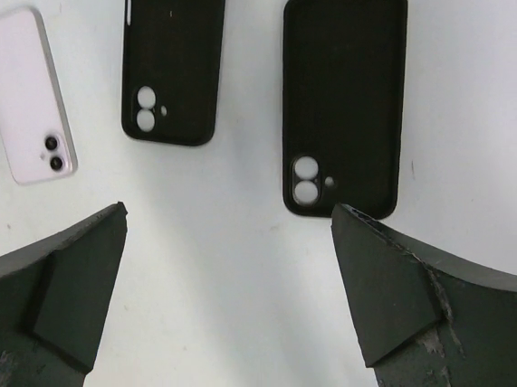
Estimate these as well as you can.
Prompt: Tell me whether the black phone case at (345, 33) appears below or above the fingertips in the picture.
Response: The black phone case at (345, 33) appears above the fingertips in the picture.

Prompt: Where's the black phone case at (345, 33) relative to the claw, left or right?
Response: I'd say right.

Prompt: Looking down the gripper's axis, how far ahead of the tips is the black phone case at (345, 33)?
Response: 0.132 m in the pointing direction.

